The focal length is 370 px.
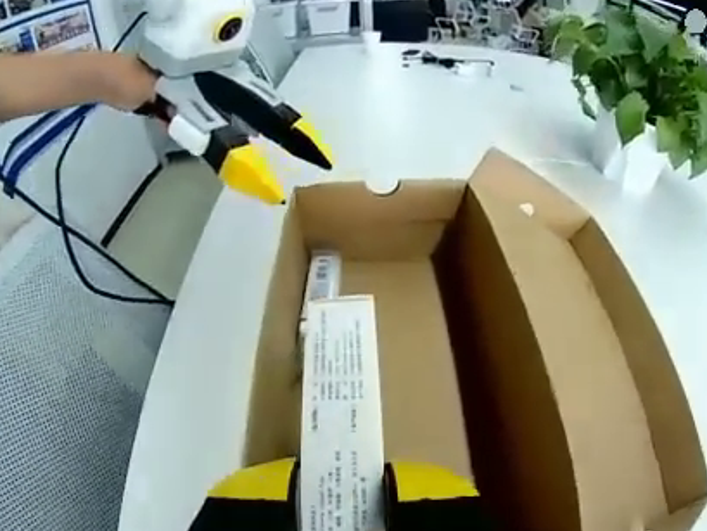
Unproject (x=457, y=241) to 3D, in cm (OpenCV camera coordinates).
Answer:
(9.4, -2.3, 32.1)

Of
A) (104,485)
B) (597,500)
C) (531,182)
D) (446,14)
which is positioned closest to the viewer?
(597,500)

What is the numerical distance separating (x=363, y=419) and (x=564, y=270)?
25.9 centimetres

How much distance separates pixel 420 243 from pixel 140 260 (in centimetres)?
164.9

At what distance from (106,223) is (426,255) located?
76.87 inches

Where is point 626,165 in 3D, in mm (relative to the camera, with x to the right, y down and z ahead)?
(441, -176, 454)

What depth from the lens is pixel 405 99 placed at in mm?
739

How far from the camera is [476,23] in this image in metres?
4.720

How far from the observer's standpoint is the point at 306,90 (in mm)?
831

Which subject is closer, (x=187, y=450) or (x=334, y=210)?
(x=187, y=450)

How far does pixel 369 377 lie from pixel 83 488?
267mm

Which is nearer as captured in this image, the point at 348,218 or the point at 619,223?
the point at 348,218

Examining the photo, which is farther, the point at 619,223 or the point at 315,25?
the point at 315,25

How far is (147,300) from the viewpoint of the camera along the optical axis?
327 mm

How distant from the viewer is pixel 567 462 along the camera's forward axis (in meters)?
0.133

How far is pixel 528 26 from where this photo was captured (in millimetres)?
4319

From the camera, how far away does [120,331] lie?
289mm

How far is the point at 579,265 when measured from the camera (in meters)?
0.318

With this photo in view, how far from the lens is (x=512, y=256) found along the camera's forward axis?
0.779ft

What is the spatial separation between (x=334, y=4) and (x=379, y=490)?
92.46 inches

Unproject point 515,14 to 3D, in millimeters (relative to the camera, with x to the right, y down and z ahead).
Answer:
(2565, -4052, 4345)

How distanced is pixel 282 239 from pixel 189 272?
169 mm

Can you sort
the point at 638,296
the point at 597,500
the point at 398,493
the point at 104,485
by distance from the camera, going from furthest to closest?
the point at 638,296
the point at 104,485
the point at 597,500
the point at 398,493
